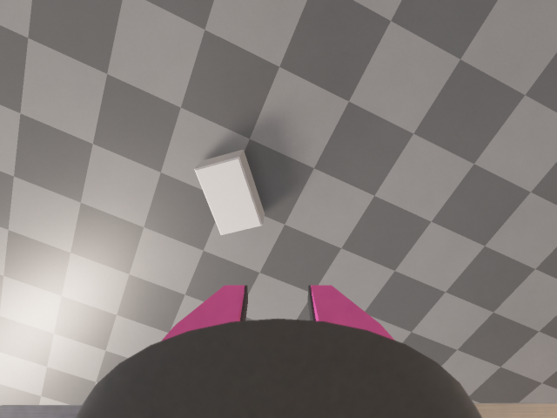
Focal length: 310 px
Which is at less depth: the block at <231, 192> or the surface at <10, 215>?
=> The block at <231, 192> is nearer.
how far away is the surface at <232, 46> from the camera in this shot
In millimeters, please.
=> Its depth is about 187mm.
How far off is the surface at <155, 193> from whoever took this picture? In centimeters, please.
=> The camera is 22.8cm from the surface at <155, 193>.
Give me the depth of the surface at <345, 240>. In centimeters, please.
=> Estimated at 23.9cm.
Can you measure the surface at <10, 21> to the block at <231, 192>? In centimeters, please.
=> Roughly 16.3cm in a straight line.
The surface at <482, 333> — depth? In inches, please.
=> Estimated at 10.7in.
